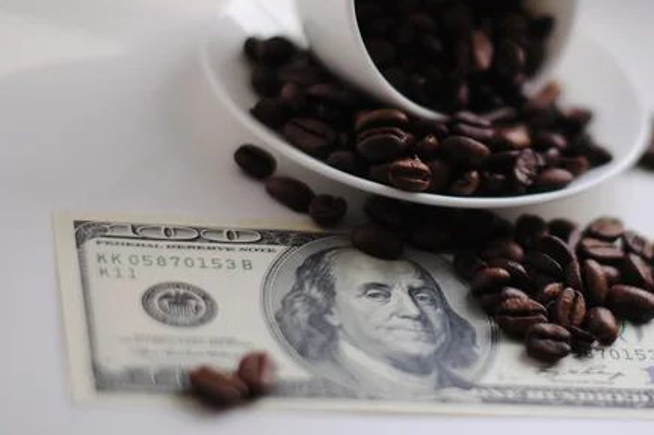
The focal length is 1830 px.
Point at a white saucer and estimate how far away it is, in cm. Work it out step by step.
Pixel: (283, 18)
Edge pixels: (201, 67), (648, 139)
Span in pixels = √((648 - 201)² + (139 - 67)²) = 453 px
True span ≈ 11.5 cm
Distance from the camera = focal length · true span / span in pixels = 1830 · 11.5 / 453 = 46.5 cm
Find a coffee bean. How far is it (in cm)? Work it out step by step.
Pixel: (218, 387)
Edge pixels: (189, 376), (246, 396)
Span in pixels = √((246 - 189)² + (396 - 376)²) = 60 px
True span ≈ 1.2 cm
Distance from the camera = focal length · true span / span in pixels = 1830 · 1.2 / 60 = 36.6 cm
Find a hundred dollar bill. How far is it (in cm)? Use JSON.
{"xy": [375, 330], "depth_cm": 40.0}
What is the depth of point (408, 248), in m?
0.426
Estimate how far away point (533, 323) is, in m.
0.402
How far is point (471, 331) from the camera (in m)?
0.405
